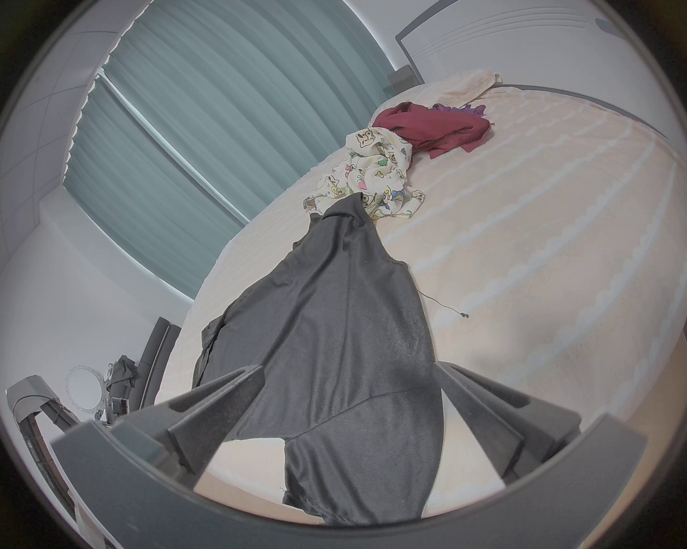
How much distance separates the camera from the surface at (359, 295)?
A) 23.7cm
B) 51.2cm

A

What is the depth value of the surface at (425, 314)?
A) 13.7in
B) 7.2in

B

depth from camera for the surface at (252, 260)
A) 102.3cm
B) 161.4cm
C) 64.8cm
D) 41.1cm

C

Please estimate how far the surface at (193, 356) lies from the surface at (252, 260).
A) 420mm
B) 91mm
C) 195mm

A

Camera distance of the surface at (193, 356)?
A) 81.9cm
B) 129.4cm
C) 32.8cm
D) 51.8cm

D

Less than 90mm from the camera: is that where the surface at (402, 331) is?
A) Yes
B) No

B

